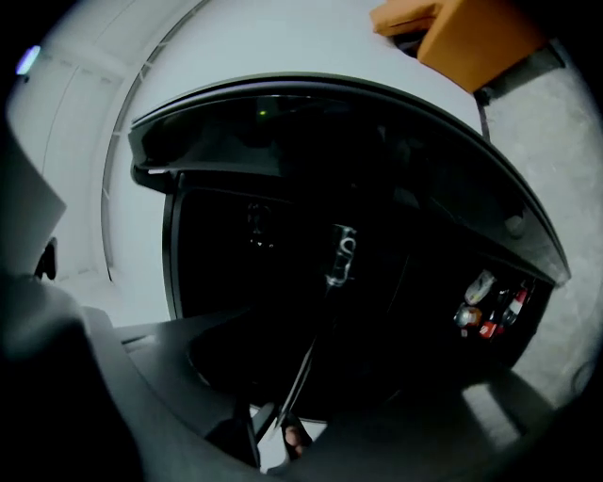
The camera sees the surface at column 173, row 276 at a depth of 13.4 cm.
Taking depth into account, the surface at column 179, row 303 and the surface at column 173, row 230 are 9.2 cm apart.
From the viewpoint of this photo, the surface at column 177, row 264 is 13.0 cm away.
